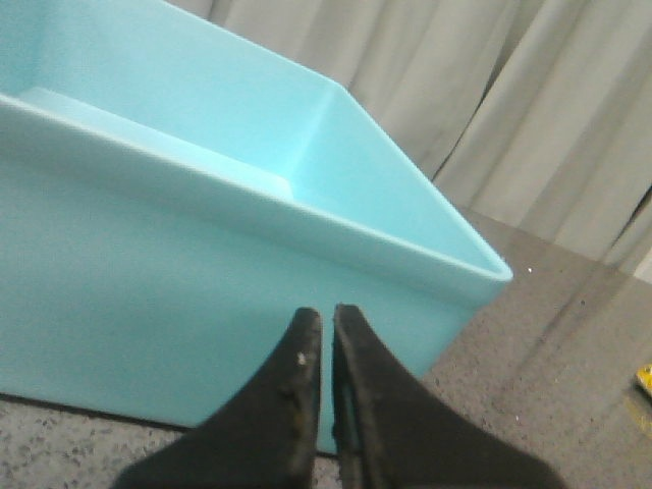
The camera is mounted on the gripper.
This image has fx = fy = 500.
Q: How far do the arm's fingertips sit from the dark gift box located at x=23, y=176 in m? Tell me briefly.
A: This image doesn't seem to have a dark gift box in it.
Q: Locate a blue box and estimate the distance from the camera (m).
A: x=306, y=193, 0.412 m
